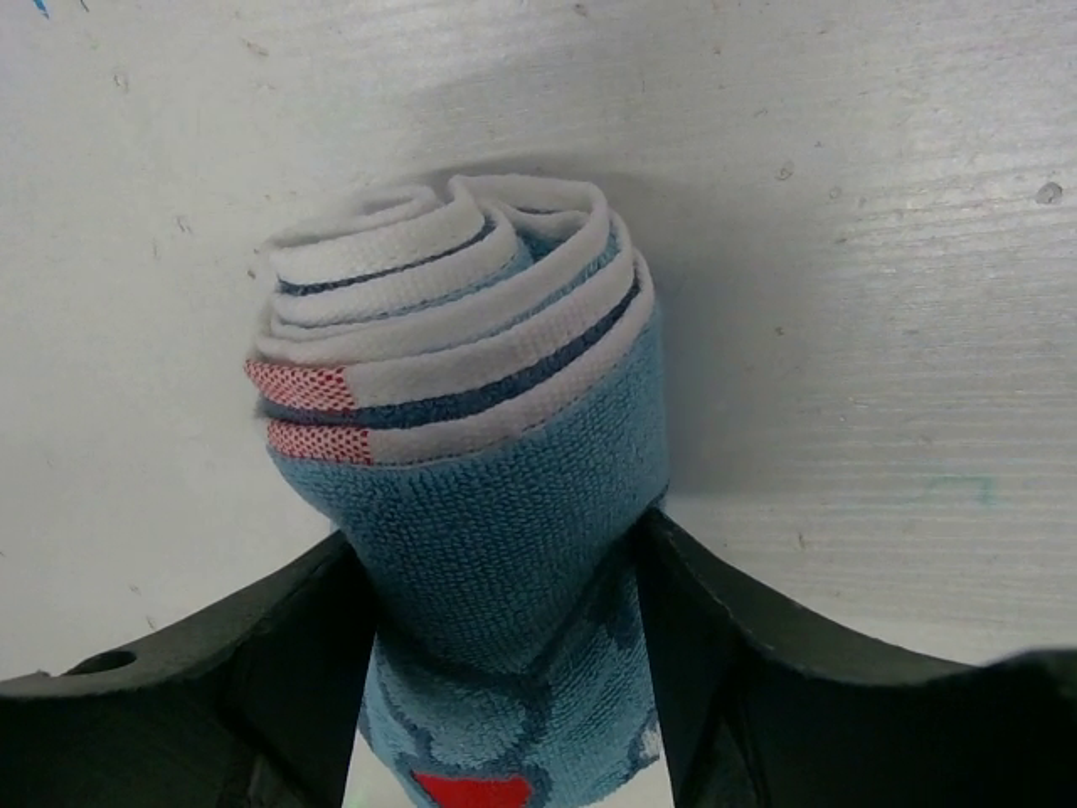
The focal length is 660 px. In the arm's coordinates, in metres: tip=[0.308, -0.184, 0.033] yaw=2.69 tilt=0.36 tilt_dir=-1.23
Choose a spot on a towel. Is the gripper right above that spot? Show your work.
Towel: pixel (455, 366)
Where the gripper would land: (513, 517)
Gap right in the picture ≈ -0.001 m
Gap up in the picture ≈ 0.054 m
Picture right, in the arm's axes = (cos(yaw), sin(yaw)) = (cos(2.69), sin(2.69)) = (-0.900, 0.436)
Picture up, in the arm's axes = (-sin(yaw), cos(yaw)) = (-0.436, -0.900)
Move = gap right · picture right + gap up · picture up = -0.001 · (-0.900, 0.436) + 0.054 · (-0.436, -0.900) = (-0.023, -0.049) m
Goal = tip + move = (0.308, -0.184) + (-0.023, -0.049) = (0.285, -0.233) m
Length of the move = √((-0.023)² + (-0.049)²) = 0.054 m
Lined up (within 0.02 m)? 0.054 ≥ 0.02, so no
